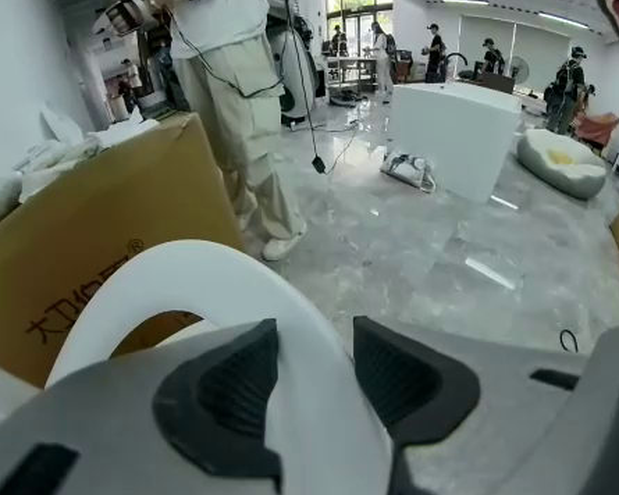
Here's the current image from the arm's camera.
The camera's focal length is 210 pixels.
The distance from the camera to pixel 447,185 is 1154 mm.
The camera sees pixel 341,152 at a depth of 1668 mm.
Comparing pixel 373,217 and pixel 436,74, the more distant object is pixel 436,74.
The camera is separated from pixel 367,81 by 3682 mm.
Between pixel 477,92 and pixel 263,157, the one closer to the camera is pixel 263,157.
